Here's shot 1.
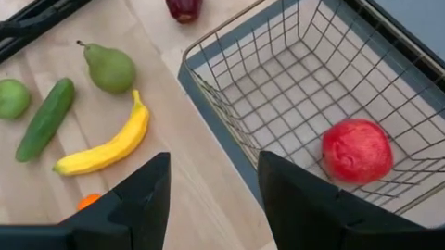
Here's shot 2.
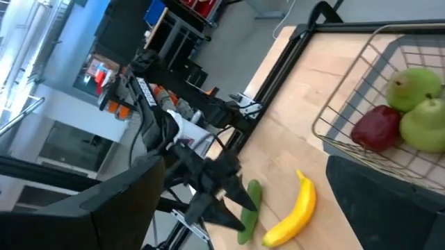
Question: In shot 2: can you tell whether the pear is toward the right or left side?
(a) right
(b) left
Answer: (a)

